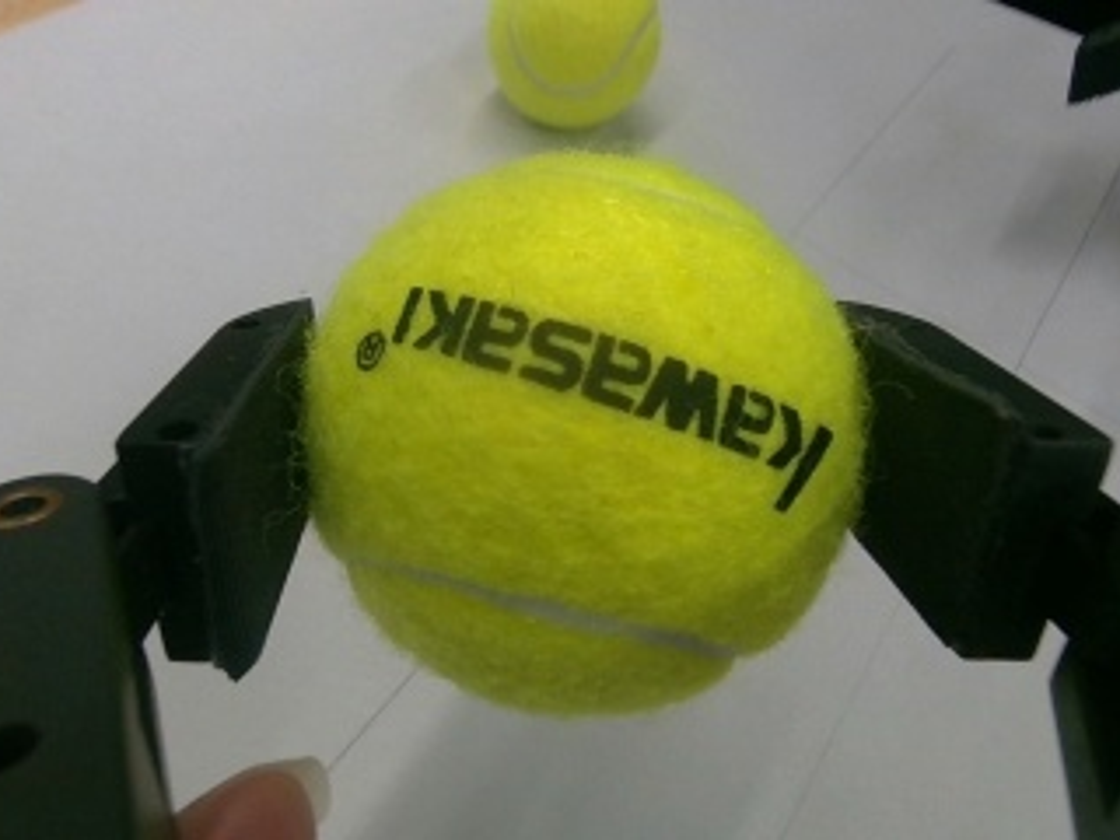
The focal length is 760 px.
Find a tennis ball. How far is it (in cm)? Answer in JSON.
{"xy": [586, 397], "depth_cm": 7.7}
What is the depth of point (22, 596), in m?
0.062
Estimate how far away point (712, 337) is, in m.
0.079
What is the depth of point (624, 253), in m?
0.080
